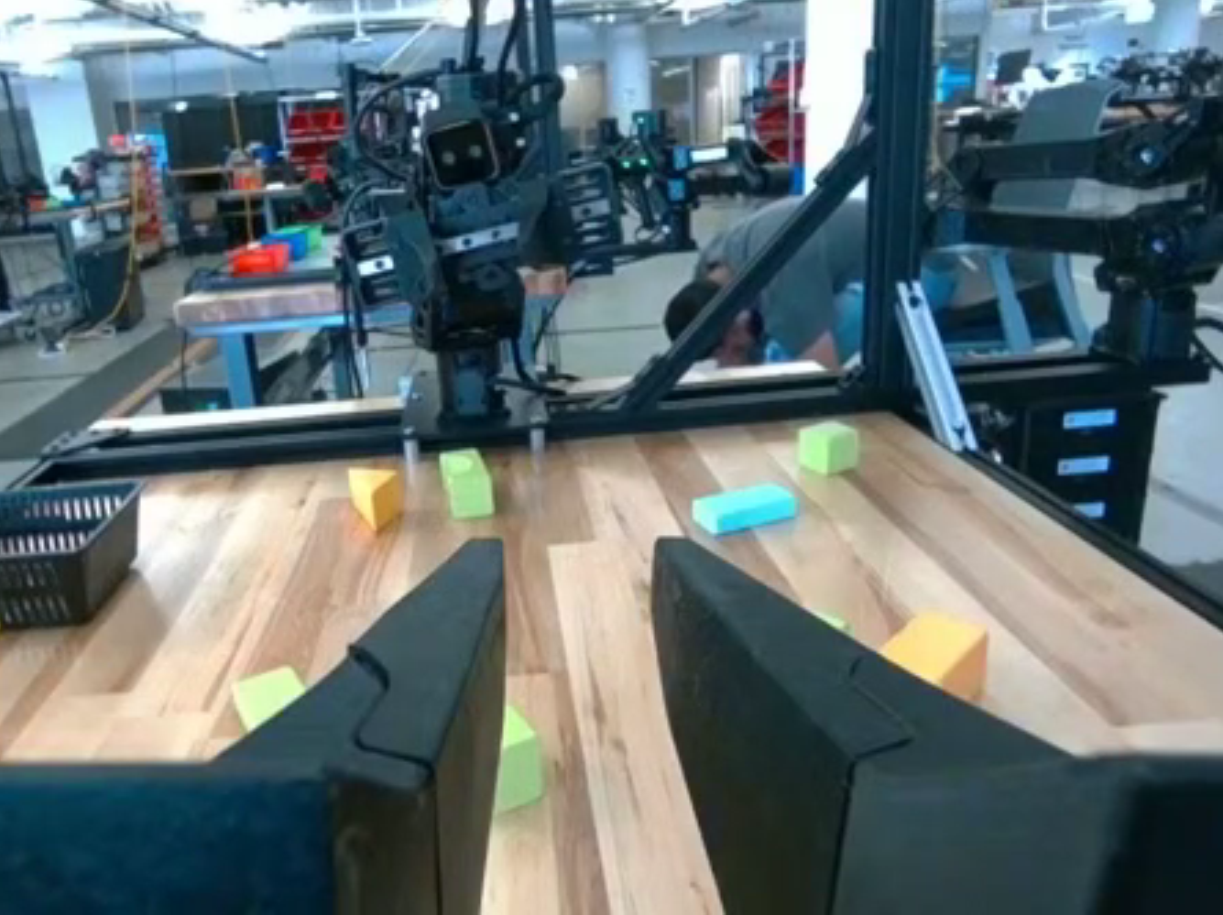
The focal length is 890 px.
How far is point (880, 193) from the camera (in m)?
0.731
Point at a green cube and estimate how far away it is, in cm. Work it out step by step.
Location: (523, 748)
Edges: (519, 715), (519, 806)
Apparent span = 806 - 715 = 91 px
Real span ≈ 3.6 cm
Depth = focal length × real span / apparent span = 890 × 3.6 / 91 = 35.2 cm
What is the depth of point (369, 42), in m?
4.546
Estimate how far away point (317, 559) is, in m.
0.587
